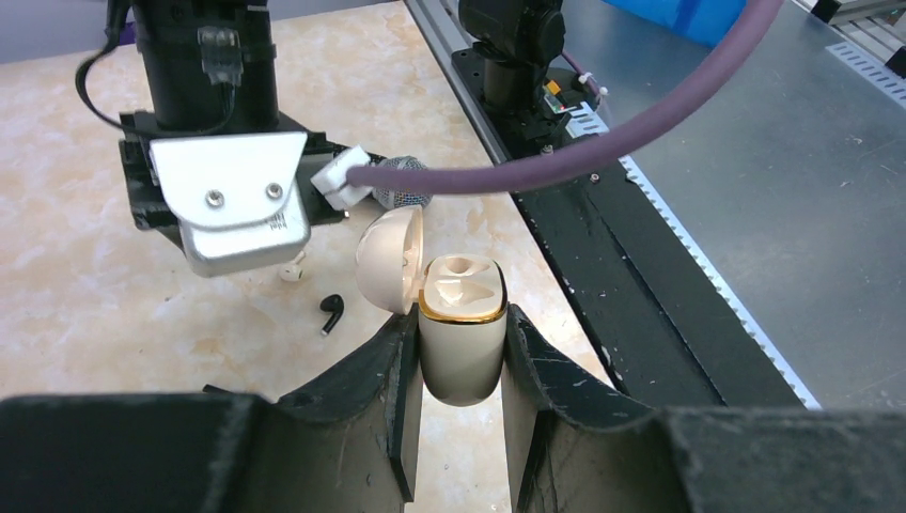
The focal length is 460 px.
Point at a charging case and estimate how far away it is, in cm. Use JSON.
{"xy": [457, 289], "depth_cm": 11.1}
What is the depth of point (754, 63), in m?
0.556
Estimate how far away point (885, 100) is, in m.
0.524
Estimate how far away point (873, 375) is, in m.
0.344
